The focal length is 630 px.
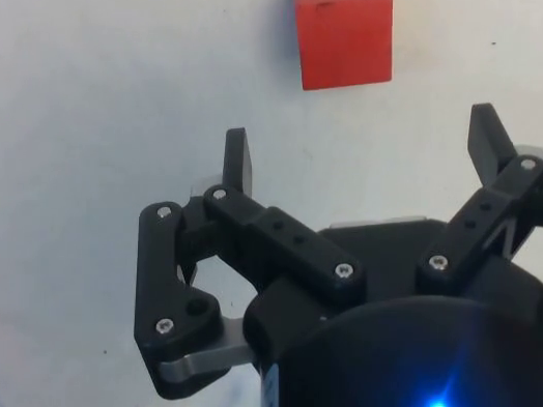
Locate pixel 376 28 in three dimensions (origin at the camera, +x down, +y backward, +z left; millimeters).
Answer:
(-90, -328, -54)

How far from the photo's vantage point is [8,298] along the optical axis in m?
0.540

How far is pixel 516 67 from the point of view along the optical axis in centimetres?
39.7

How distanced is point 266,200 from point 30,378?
1.046 feet

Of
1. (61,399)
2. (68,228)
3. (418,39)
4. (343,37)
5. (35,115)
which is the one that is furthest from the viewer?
(61,399)

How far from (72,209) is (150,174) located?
2.81 inches

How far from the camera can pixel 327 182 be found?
455 mm

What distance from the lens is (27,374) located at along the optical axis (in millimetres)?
606

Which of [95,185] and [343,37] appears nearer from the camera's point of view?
[343,37]

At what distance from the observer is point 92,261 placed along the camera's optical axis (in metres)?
0.510

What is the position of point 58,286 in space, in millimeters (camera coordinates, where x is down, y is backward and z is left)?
(69, -529, 177)

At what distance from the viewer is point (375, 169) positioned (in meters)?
0.446

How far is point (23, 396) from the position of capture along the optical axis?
0.627m

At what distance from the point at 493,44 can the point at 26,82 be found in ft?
0.966

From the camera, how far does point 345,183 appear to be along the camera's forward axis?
1.492 feet

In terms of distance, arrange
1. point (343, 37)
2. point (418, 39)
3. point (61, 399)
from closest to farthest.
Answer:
point (343, 37) < point (418, 39) < point (61, 399)

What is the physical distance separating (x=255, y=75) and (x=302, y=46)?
7.5 centimetres

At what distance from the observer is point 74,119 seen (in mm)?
428

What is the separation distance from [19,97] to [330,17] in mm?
218

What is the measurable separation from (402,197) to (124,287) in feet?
0.789

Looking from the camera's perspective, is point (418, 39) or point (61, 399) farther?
point (61, 399)

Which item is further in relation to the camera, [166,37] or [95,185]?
[95,185]

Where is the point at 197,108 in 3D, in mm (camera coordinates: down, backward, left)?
(-63, -420, 49)
